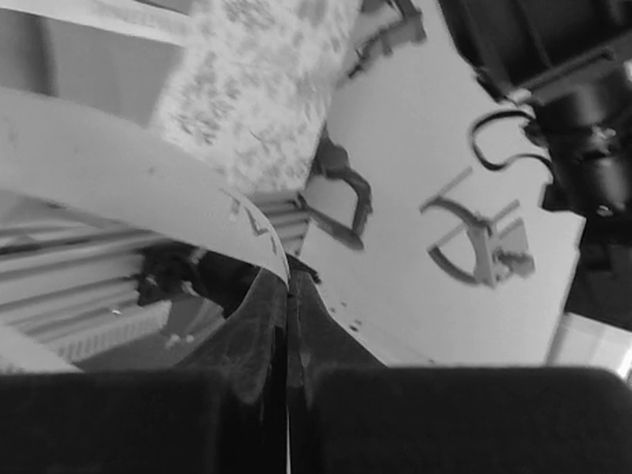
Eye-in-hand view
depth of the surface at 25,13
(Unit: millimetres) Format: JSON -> {"answer_mm": 299}
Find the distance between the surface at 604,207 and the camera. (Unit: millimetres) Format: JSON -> {"answer_mm": 358}
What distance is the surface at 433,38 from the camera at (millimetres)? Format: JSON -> {"answer_mm": 830}
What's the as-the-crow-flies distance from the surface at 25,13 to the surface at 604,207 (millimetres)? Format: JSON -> {"answer_mm": 377}
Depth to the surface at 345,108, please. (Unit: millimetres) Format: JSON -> {"answer_mm": 897}
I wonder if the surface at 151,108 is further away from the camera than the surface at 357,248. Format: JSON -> {"answer": false}
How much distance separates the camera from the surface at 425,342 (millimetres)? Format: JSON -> {"answer_mm": 887}
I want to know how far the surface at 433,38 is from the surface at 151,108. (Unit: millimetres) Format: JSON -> {"answer_mm": 549}
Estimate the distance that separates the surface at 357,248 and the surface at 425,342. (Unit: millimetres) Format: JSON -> {"answer_mm": 185}
